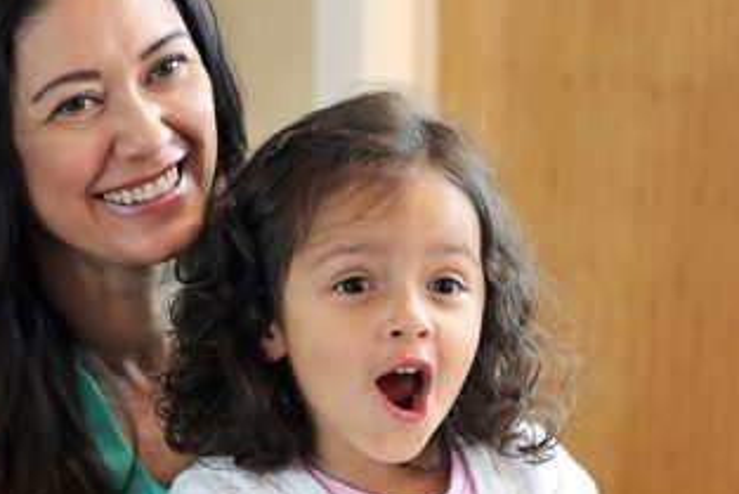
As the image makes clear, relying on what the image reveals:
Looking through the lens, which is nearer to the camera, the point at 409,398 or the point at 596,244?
the point at 409,398

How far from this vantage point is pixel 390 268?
132 cm

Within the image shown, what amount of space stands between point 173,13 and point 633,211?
1404mm

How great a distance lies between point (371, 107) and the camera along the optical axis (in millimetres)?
1398

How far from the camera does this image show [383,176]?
1337 millimetres

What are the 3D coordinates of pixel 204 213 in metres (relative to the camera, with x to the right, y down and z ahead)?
(-0.12, -0.02, 1.49)

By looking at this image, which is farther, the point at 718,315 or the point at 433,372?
the point at 718,315

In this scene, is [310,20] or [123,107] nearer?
[123,107]

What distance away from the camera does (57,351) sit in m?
1.50

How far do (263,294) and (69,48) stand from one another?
0.23 metres

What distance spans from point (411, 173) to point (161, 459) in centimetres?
33

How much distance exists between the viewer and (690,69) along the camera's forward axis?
2707 mm

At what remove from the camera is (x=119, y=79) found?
1455 millimetres

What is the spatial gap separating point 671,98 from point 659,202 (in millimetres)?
144

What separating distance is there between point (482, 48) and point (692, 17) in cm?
42

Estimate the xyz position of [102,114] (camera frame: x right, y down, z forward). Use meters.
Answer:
(-0.20, -0.10, 1.46)

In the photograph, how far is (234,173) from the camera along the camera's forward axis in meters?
1.55

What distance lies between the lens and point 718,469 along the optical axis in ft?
8.86

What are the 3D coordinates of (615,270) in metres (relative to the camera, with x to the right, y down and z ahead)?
(0.35, 0.03, 2.84)

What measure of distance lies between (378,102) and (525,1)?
1.60 metres

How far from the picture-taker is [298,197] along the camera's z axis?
135cm
